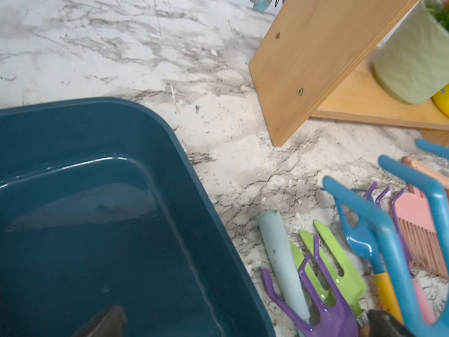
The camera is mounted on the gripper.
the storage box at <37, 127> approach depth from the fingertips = 12.7 cm.
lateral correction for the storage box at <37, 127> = Left.
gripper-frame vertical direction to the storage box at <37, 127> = Up.
